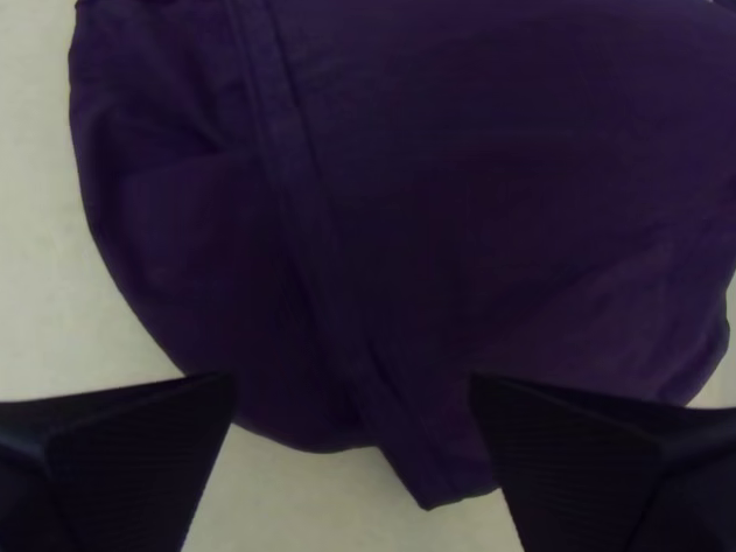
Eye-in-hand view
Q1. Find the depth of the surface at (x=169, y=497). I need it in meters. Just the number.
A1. 0.068

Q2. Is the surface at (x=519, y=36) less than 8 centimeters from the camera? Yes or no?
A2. No

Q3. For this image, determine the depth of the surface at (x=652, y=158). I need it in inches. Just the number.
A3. 7.7

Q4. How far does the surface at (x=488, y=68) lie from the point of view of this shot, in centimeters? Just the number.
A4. 18.3

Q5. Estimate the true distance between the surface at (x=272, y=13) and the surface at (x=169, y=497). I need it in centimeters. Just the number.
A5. 19.7

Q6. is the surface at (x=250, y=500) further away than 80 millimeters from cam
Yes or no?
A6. Yes

